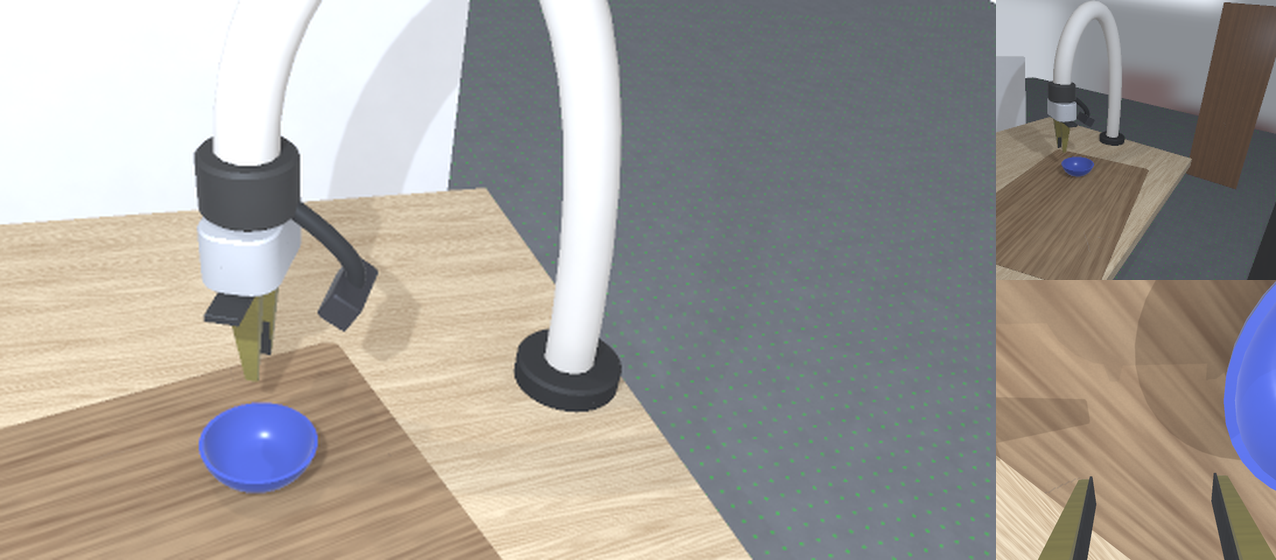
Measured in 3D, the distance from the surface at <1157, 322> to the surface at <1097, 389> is 3 cm.
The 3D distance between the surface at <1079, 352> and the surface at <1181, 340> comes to 3 cm.
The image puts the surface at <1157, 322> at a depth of 11 cm.
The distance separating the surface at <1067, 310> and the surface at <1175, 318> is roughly 3 cm.
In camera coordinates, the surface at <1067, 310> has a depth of 11 cm.
